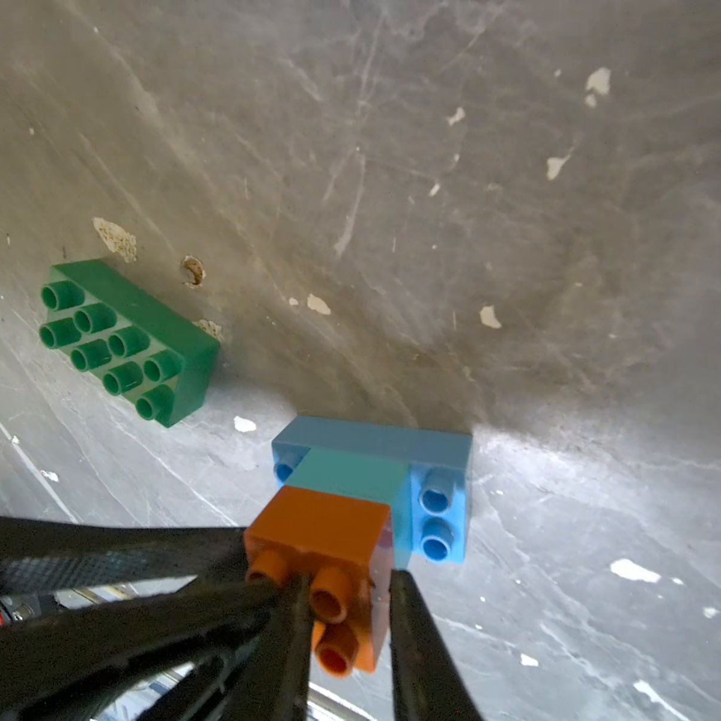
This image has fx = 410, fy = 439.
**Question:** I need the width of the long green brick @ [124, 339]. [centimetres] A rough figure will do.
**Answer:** Approx. 3 cm

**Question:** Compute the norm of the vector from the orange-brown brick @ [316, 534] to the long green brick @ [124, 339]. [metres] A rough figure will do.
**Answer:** Approx. 0.09 m

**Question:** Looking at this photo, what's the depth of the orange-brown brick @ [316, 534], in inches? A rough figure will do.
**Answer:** Approx. 4 in

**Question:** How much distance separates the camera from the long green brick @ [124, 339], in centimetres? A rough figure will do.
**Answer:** Approx. 13 cm

